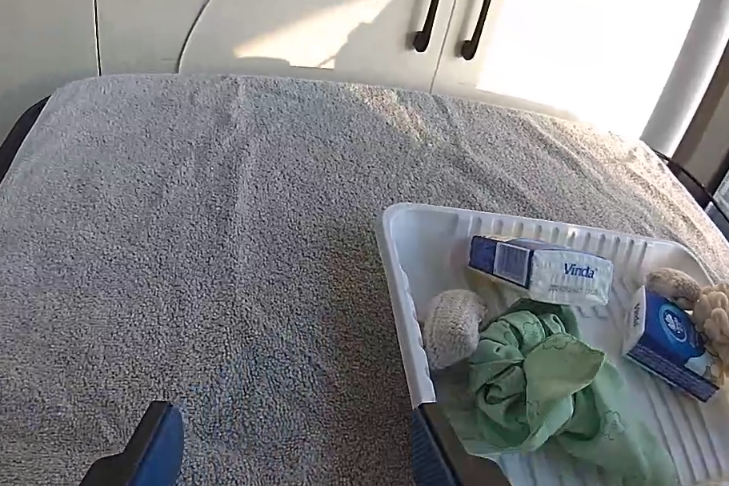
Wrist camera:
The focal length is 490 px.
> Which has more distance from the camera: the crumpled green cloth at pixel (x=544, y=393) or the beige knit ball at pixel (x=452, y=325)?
The beige knit ball
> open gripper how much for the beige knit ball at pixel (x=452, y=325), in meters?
Around 0.026 meters
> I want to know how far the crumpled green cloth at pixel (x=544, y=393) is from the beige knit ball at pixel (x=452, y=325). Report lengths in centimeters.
Around 5.4 centimeters
